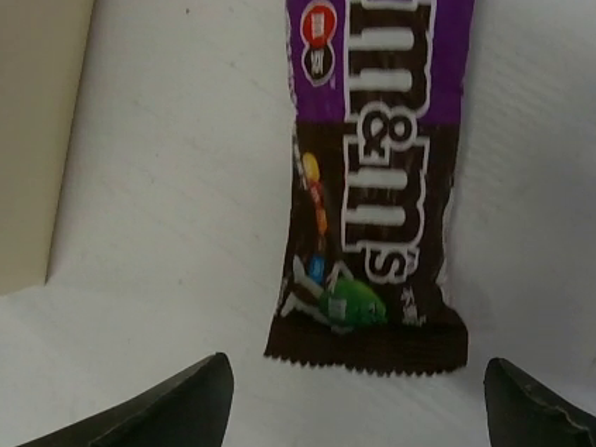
- Work out how far left or right the purple candy packet located at column 378, row 174 is from the claw. (in centimeters) Tell me briefly.
- My estimate is 0.5 cm right.
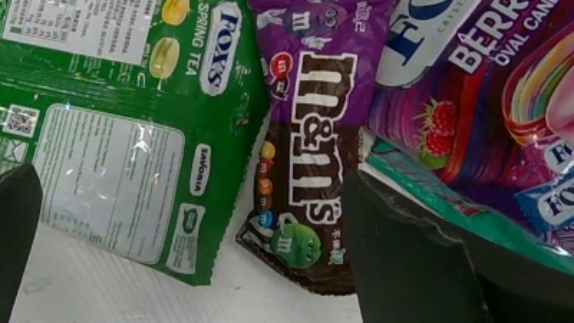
- Work out how far left or right the small purple-brown candy packet is from the claw. (in centimeters) Tell me briefly.
- My estimate is 4.6 cm right.
